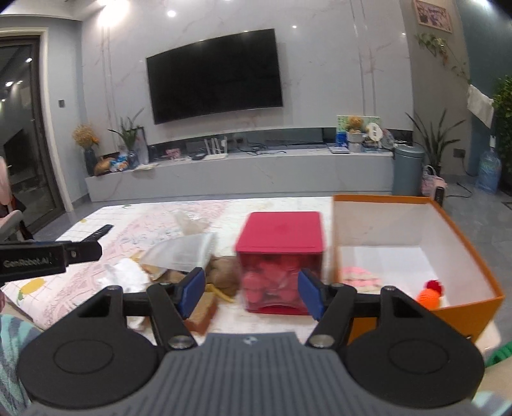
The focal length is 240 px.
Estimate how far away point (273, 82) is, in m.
1.63
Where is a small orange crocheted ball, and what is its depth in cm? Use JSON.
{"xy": [430, 296], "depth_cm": 25.7}
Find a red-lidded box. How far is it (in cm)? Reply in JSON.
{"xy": [281, 256], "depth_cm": 30.2}
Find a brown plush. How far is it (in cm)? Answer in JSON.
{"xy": [224, 275], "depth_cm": 35.9}
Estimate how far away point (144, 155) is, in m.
2.15
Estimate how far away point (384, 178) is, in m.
1.64
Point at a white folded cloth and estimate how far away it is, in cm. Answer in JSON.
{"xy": [182, 253], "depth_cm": 38.5}
